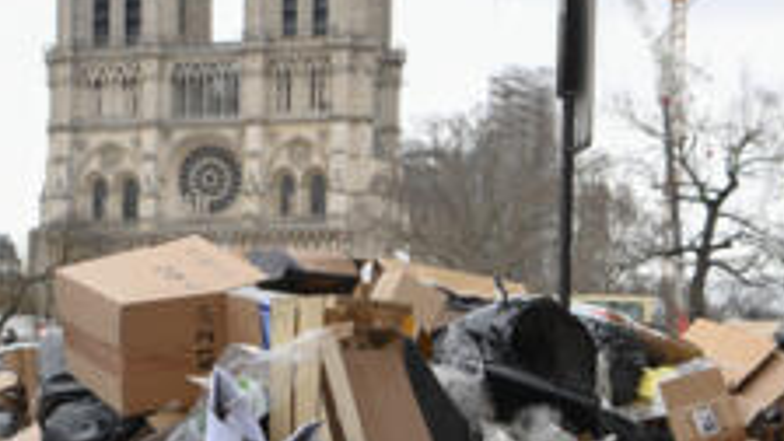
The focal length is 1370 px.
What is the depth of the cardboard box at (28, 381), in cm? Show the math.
Edge pixels: (10, 346), (33, 419)
Real span ~ 39.3 cm
Apparent span = sqrt((33 - 10)**2 + (419 - 346)**2) = 77 px
Distance from the camera = focal length * real span / apparent span = 1370 * 39.3 / 77 = 699.2 cm
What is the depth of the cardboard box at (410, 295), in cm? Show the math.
Edge pixels: (379, 273), (444, 323)
Real span ~ 35.9 cm
Apparent span = sqrt((444 - 379)**2 + (323 - 273)**2) = 82 px
Distance from the camera = focal length * real span / apparent span = 1370 * 35.9 / 82 = 599.8 cm
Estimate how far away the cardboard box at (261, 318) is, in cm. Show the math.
Edge pixels: (226, 317), (296, 317)
Real span ~ 25.6 cm
Apparent span = 296 - 226 = 70 px
Distance from the camera = focal length * real span / apparent span = 1370 * 25.6 / 70 = 501.0 cm
